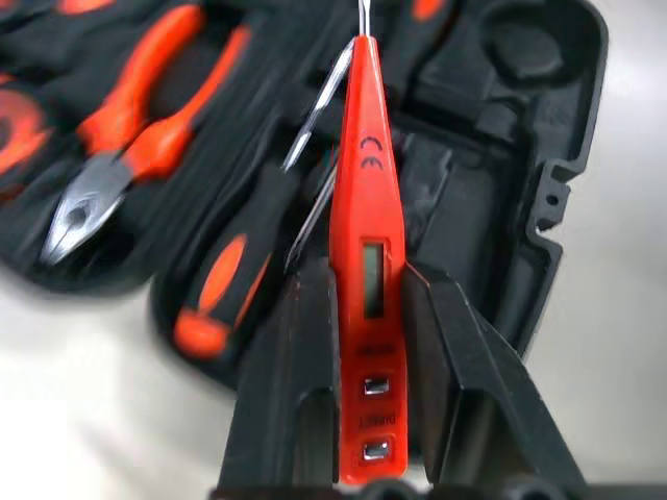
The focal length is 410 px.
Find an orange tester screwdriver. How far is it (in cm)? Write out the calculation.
Pixel: (367, 239)
Edges: (329, 243), (403, 240)
Span in the image = sqrt((403 - 329)**2 + (243 - 240)**2) = 74 px
Actual span ~ 1.6 cm
Depth = focal length * actual span / span in the image = 410 * 1.6 / 74 = 8.9 cm
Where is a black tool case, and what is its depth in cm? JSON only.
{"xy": [494, 109], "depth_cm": 18.7}
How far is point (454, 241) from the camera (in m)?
0.175
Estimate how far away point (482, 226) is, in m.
0.176
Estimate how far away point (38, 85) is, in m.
0.179
